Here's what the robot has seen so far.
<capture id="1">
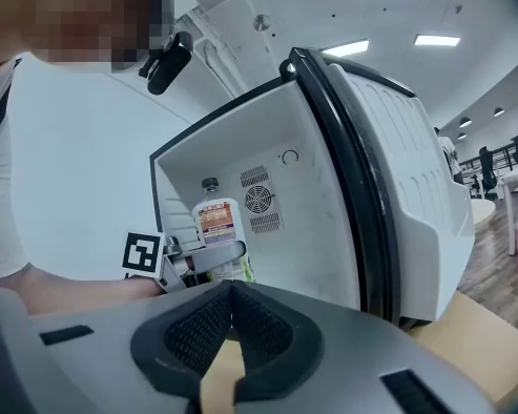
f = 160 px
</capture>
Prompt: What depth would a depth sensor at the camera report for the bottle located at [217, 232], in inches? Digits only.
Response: 9.3

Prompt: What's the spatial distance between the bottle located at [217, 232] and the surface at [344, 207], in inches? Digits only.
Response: 7.5

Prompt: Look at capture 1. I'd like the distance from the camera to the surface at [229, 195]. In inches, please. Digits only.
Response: 20.1

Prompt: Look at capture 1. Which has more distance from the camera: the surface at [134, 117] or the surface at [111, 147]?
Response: surface at [134, 117]

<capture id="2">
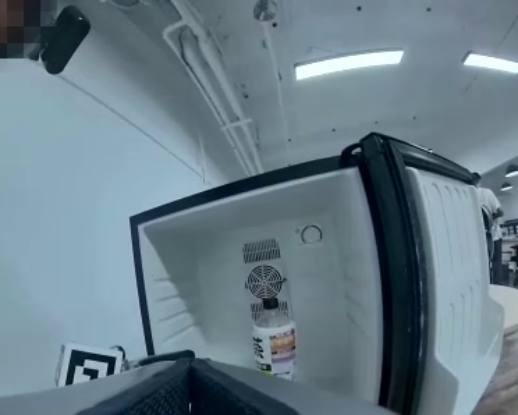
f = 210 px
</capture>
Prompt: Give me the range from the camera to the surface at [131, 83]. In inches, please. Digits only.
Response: 54.6

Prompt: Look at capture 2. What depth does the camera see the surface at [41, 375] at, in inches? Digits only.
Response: 11.4

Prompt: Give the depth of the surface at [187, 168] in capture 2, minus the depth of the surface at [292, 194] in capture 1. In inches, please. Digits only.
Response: 63.4

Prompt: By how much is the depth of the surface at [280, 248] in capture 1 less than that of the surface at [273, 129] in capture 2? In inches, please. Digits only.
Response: 164.8

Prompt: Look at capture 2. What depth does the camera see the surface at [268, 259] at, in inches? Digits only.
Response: 19.9

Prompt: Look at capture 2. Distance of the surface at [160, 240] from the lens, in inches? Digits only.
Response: 15.5

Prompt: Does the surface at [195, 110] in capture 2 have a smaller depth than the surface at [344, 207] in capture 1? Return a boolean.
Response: False

